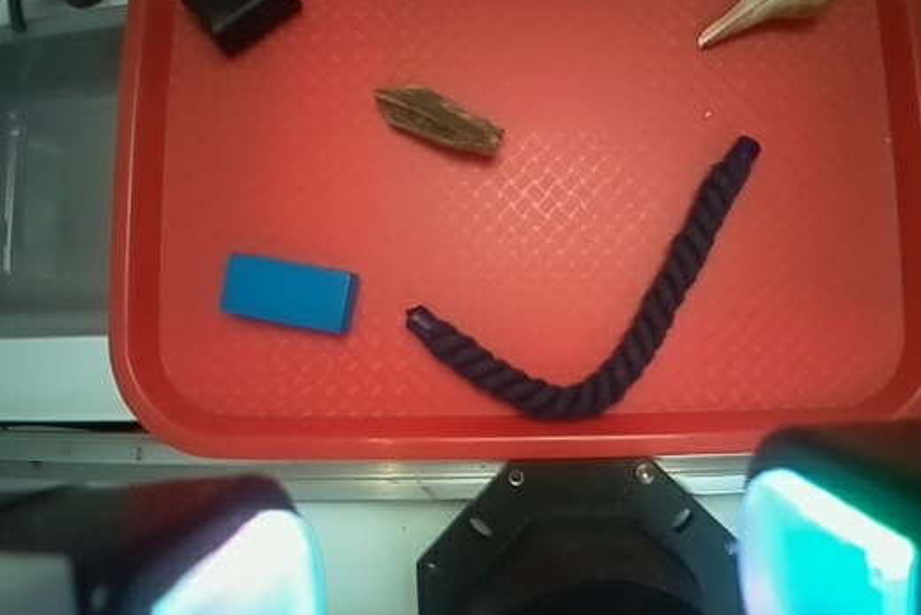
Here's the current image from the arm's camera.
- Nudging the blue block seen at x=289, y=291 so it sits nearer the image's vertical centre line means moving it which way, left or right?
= right
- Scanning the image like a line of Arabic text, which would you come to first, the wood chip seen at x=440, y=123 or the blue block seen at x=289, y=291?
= the wood chip
